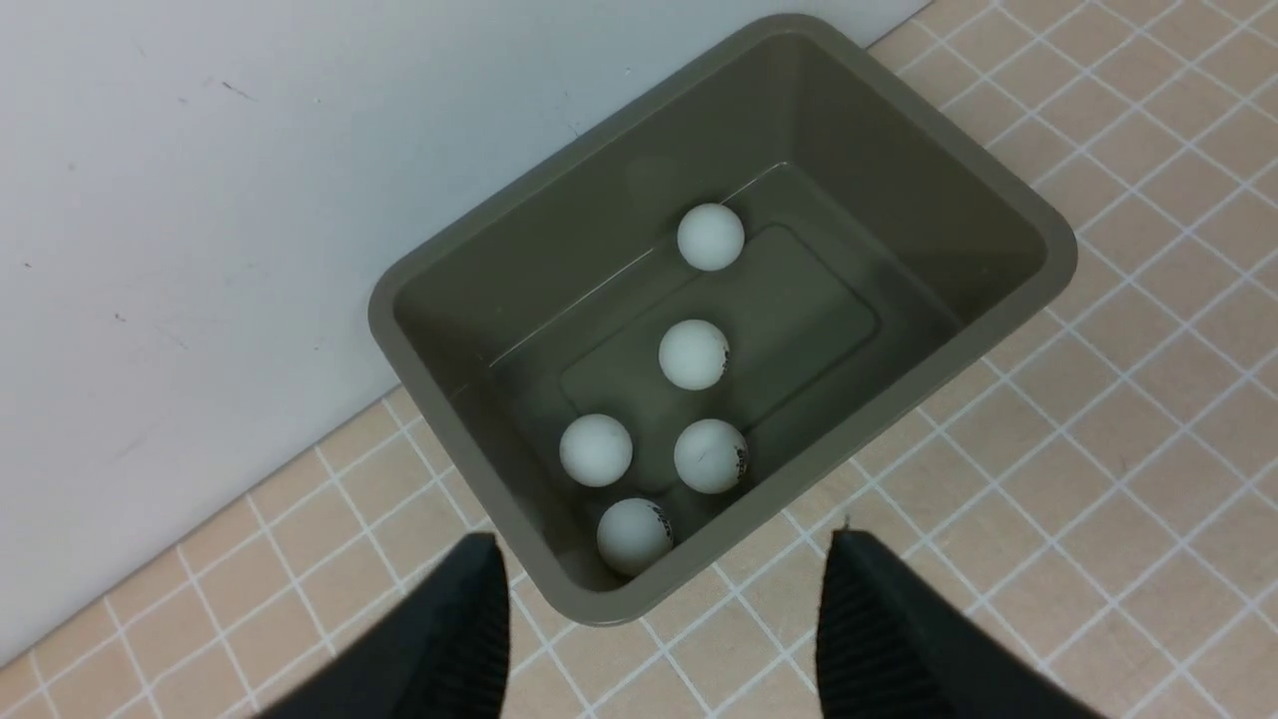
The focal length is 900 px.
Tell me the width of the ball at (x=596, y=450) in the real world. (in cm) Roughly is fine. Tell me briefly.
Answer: 4 cm wide.
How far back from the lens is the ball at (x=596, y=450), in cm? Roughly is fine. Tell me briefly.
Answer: The camera is 48 cm from the ball at (x=596, y=450).
